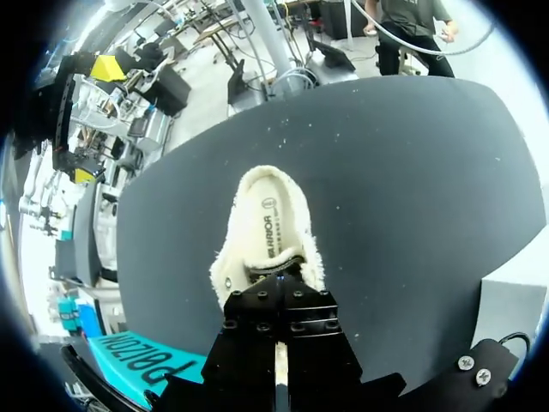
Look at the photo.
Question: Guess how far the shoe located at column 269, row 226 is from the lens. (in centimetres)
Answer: 20.1 centimetres.

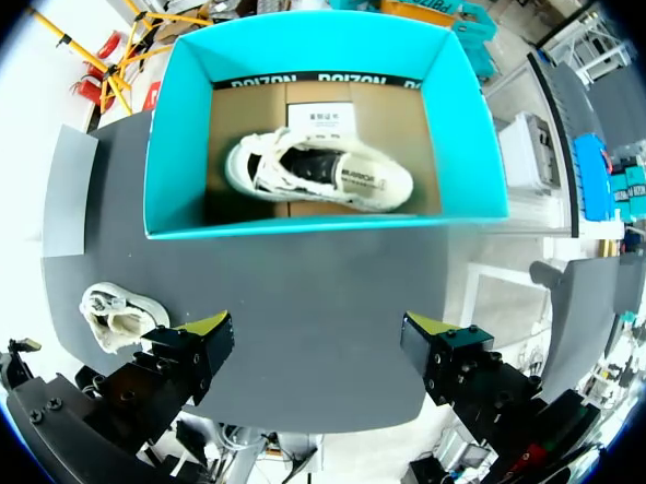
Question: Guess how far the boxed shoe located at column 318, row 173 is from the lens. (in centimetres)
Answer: 27.3 centimetres.

